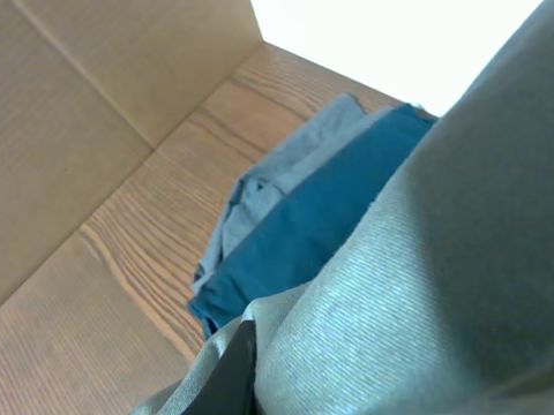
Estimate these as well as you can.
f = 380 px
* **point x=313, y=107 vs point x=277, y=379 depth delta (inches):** 15.2
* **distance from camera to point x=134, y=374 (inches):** 14.0
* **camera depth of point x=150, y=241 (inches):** 16.5
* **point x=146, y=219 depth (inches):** 17.1
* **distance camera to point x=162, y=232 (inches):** 16.6
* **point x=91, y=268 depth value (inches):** 16.6
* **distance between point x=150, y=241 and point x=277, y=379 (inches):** 15.0
